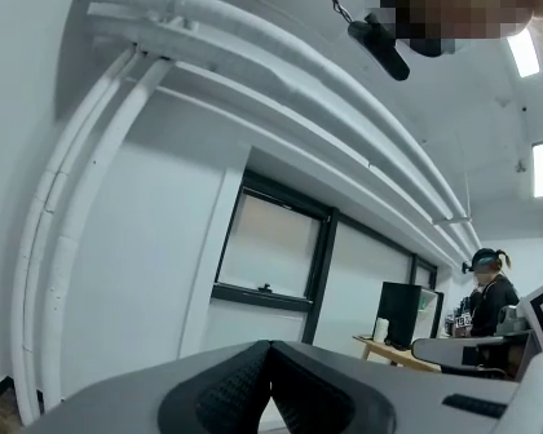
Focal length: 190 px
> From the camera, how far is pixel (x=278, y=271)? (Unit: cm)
148.0
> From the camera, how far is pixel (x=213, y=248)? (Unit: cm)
97.6
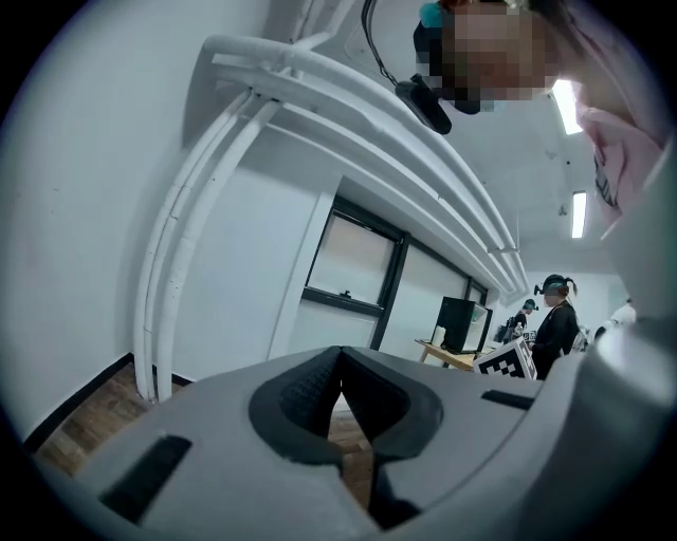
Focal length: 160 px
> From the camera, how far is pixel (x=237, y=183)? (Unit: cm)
82.2
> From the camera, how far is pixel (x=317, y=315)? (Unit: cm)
135.3
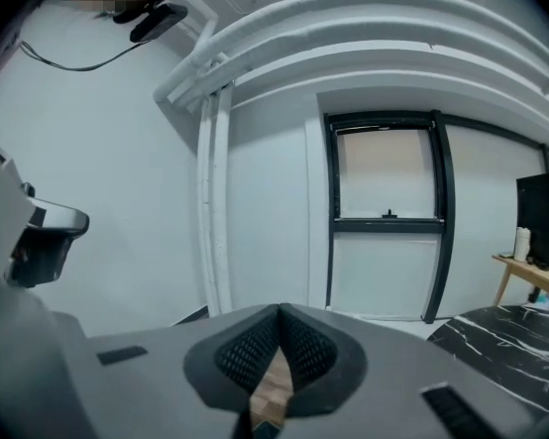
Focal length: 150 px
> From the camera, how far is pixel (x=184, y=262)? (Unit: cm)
117.3
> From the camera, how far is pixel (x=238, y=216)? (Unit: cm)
114.6
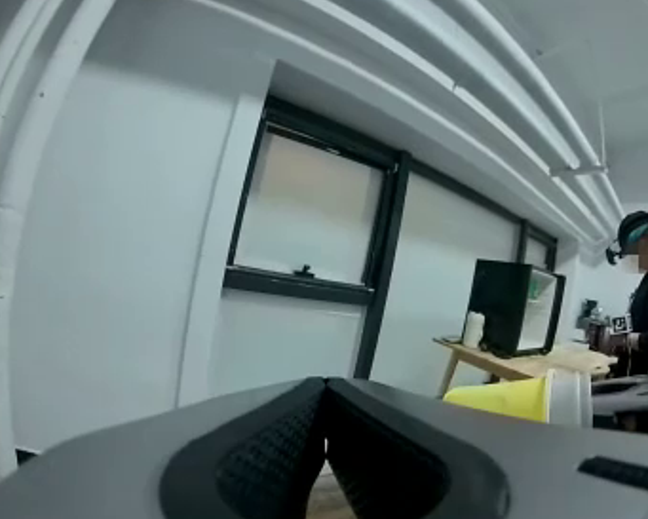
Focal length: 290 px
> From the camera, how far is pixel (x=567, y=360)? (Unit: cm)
135.2
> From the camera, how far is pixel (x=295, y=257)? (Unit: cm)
147.0
